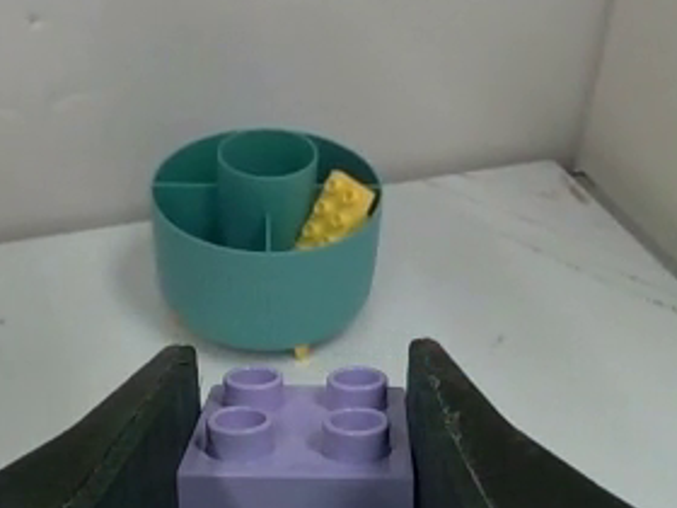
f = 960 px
depth from camera for the spot at pixel (18, 347)
Use a full sentence.

The depth of the spot at pixel (18, 347) is 61.6 centimeters.

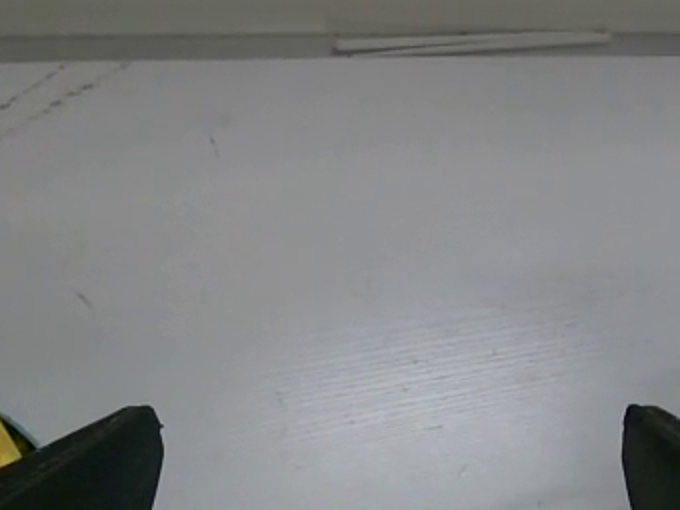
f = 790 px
depth from camera for the spot at pixel (413, 47)
Use a full sentence.

The depth of the spot at pixel (413, 47) is 59.8 centimeters.

